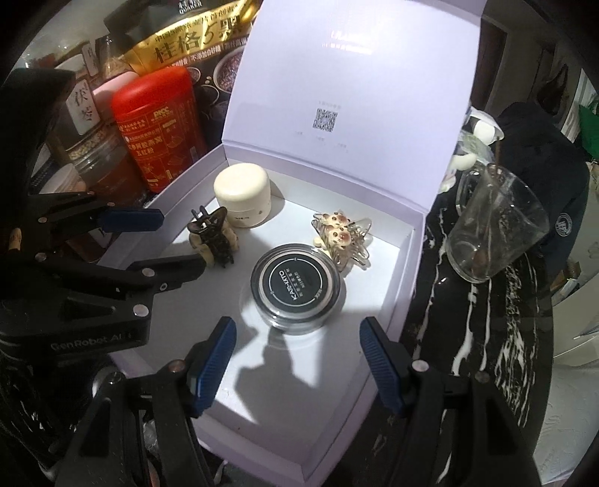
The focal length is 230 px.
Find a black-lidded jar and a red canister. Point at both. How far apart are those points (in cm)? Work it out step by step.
Black-lidded jar: at (296, 283), depth ≈ 16.4 cm
Red canister: at (154, 112), depth ≈ 16.6 cm
Gap across the image ≈ 22.3 cm
Depth gap = 16.6 - 16.4 = 0.2 cm
Straight-line distance = sqrt(gap across the image^2 + depth gap^2) = sqrt(22.3^2 + 0.2^2) = 22.3 cm
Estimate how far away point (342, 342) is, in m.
0.173
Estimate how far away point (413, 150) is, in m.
0.155
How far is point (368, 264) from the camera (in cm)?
20.9
